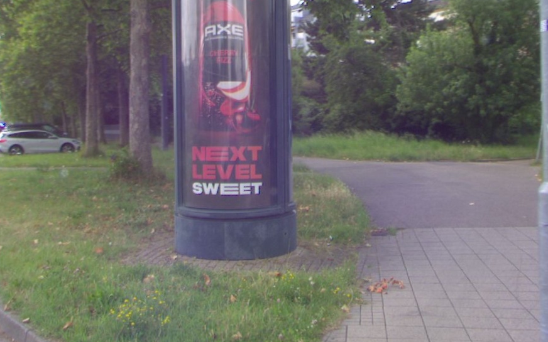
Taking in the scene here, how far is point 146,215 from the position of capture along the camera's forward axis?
9.68 metres

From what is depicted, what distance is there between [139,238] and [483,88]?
22.9 meters

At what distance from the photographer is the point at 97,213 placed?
999 cm

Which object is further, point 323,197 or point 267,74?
point 323,197

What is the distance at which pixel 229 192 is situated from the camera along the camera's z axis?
7.12 m

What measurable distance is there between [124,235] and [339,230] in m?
3.08

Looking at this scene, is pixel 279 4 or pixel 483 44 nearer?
pixel 279 4

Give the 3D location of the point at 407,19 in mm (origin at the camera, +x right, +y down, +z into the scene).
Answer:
(9492, -10433, 43797)

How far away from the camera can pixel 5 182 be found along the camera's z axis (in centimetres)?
1484

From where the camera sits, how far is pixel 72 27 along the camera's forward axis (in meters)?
32.6

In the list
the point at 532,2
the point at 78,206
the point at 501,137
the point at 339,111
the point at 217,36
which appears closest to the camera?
the point at 217,36

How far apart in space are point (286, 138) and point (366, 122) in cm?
2778

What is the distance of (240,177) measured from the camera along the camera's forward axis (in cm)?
710

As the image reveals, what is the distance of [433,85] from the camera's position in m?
30.3

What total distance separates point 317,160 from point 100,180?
12091 millimetres

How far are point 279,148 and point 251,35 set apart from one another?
1.31 m

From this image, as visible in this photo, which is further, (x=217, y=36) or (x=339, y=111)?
(x=339, y=111)

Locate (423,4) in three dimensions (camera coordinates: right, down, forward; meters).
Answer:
(10.92, -11.75, 44.93)

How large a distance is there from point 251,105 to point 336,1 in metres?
7.58

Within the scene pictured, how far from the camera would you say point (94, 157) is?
24254 mm

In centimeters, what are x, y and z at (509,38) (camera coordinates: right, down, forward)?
(1072, -581, 2819)

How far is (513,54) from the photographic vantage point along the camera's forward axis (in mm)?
26317

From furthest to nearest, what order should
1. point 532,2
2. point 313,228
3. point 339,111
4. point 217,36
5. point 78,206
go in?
point 339,111 → point 532,2 → point 78,206 → point 313,228 → point 217,36
